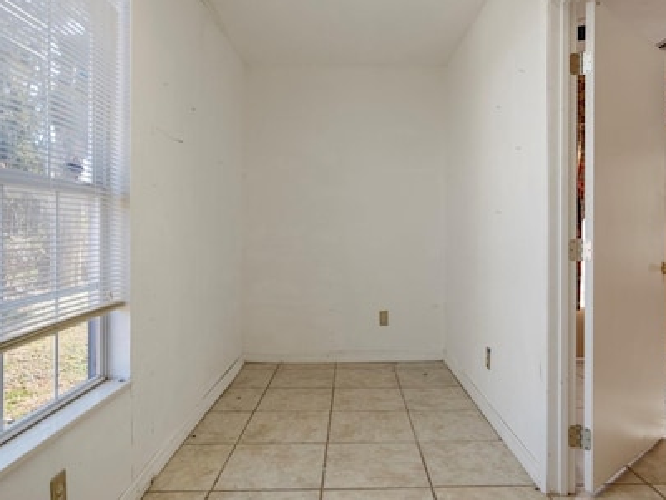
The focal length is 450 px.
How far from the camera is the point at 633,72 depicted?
1.93m

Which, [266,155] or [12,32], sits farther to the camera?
[266,155]

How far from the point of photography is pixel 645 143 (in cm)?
198

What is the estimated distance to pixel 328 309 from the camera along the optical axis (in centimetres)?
379

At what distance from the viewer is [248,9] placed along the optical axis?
9.16 ft

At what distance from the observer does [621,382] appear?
6.35ft

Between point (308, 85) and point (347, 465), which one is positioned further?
point (308, 85)

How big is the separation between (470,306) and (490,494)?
132cm

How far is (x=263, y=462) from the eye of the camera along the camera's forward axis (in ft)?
7.17

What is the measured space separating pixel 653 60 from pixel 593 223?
37.2 inches

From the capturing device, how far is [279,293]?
381cm

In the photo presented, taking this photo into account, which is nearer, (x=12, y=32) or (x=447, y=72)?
(x=12, y=32)

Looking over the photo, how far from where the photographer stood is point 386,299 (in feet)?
12.4

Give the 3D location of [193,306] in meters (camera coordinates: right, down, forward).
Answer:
(-0.76, 0.31, 2.53)

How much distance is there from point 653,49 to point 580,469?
1981 millimetres

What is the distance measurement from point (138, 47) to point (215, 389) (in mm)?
2053

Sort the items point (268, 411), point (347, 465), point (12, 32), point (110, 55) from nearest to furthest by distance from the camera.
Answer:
point (12, 32) → point (110, 55) → point (347, 465) → point (268, 411)

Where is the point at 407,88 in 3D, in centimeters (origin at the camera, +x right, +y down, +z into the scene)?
(64, -135, 373)

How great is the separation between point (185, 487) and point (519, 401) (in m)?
1.58

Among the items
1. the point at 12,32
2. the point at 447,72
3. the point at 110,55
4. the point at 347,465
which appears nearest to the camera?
the point at 12,32

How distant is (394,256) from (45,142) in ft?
9.14

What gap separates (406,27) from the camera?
299 centimetres

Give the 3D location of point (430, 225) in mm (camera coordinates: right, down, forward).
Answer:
(838, -211, 3753)
